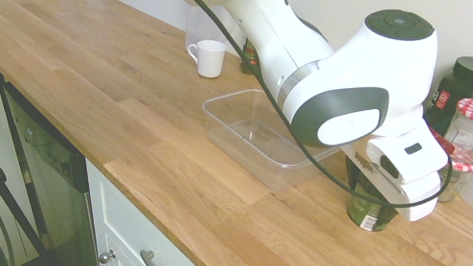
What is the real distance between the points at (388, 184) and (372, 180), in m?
0.038
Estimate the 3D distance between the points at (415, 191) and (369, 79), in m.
0.165
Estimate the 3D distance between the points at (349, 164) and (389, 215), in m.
0.105
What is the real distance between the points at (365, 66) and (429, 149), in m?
0.151
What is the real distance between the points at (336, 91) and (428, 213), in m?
0.235
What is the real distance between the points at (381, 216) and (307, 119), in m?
0.281
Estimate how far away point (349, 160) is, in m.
0.615
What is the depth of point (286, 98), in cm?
42.4
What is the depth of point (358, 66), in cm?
38.6
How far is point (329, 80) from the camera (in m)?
0.393
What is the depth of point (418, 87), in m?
0.400
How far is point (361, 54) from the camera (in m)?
0.385
